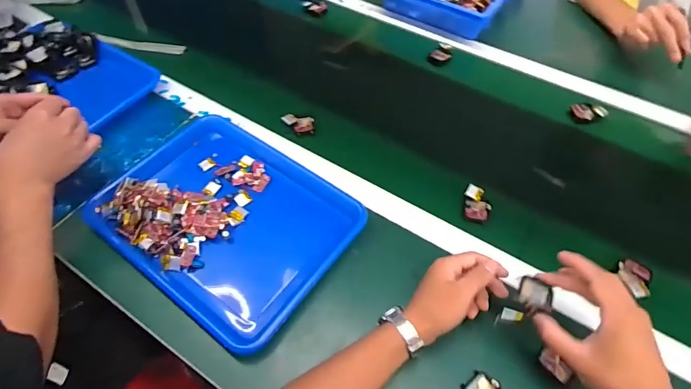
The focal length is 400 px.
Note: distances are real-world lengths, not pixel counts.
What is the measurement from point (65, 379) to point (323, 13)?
801 mm

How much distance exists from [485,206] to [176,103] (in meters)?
0.54

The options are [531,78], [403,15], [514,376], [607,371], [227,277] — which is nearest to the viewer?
[607,371]

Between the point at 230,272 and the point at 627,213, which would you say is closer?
the point at 230,272

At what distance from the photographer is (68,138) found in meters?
0.51

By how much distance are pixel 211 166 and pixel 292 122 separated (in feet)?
0.48

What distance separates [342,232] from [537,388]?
29.0 centimetres

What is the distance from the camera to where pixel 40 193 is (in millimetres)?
473

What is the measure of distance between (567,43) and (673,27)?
19.9 cm

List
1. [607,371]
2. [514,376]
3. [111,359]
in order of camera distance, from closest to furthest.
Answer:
[607,371]
[514,376]
[111,359]

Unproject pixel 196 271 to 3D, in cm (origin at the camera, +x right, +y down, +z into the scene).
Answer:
(-19.5, 10.0, 52.2)

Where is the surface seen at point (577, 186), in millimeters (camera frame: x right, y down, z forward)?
(584, -20, 1007)

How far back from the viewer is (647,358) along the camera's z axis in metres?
0.35

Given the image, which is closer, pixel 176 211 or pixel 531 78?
pixel 176 211

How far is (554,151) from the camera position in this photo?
39.81 inches

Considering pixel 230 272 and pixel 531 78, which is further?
pixel 531 78

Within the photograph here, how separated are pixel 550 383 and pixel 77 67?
0.90 metres

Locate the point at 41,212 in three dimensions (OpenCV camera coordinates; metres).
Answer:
(-0.357, 0.022, 0.470)

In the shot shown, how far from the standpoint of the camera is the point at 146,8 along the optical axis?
1.34 meters

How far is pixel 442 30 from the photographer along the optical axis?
81.8 cm

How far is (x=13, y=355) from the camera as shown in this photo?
0.40 m

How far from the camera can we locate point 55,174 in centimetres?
48.5

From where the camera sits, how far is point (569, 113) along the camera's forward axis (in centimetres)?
70.1
